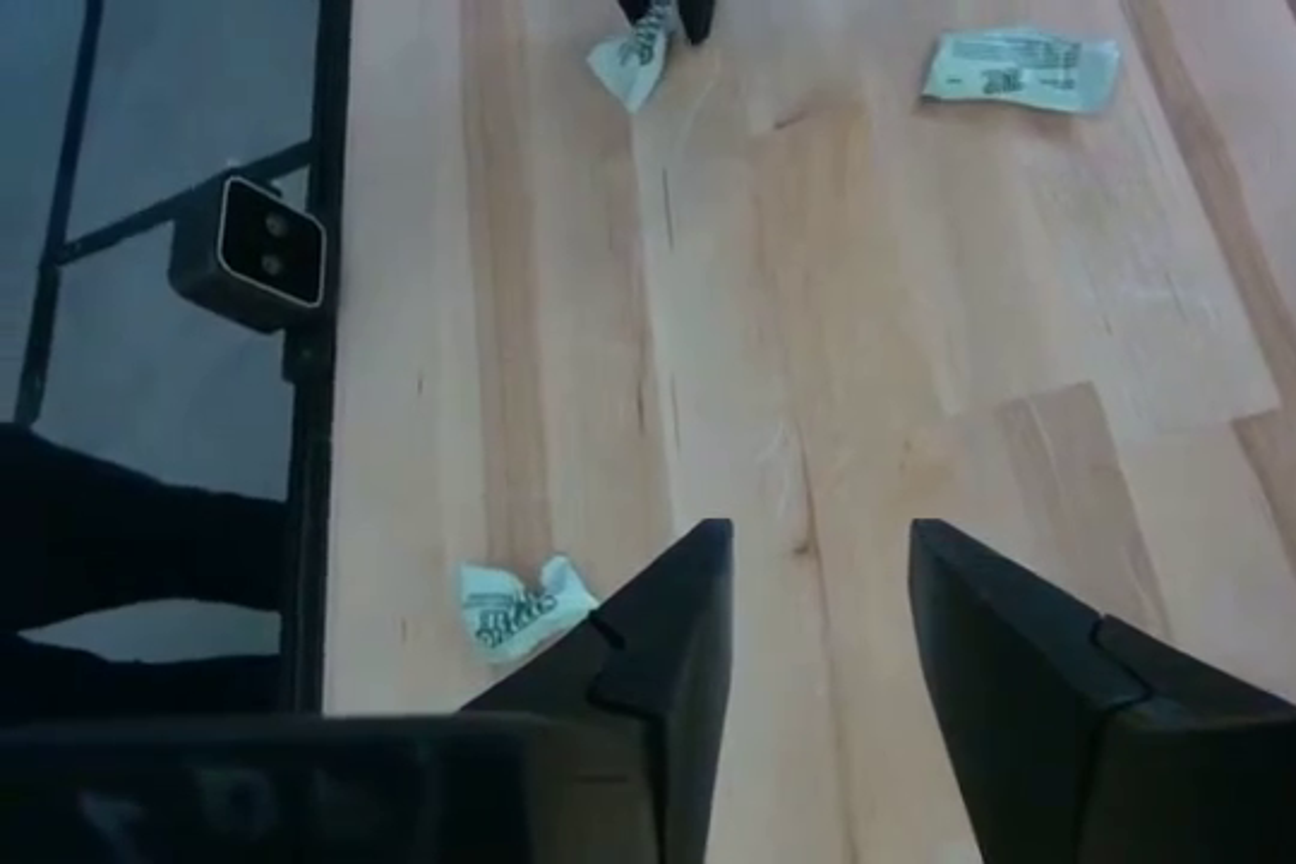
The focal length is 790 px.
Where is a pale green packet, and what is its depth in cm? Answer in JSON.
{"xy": [1042, 70], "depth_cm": 25.3}
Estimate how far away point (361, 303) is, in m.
0.32
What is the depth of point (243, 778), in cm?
3.4
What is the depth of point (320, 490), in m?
0.30
